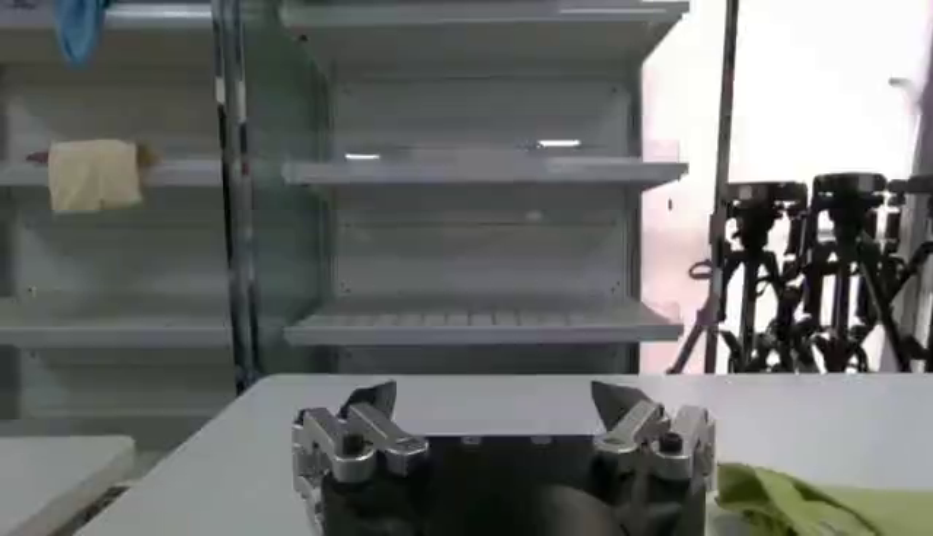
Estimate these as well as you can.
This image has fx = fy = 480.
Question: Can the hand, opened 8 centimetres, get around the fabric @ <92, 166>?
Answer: no

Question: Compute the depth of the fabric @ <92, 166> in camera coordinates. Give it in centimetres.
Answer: 104 centimetres

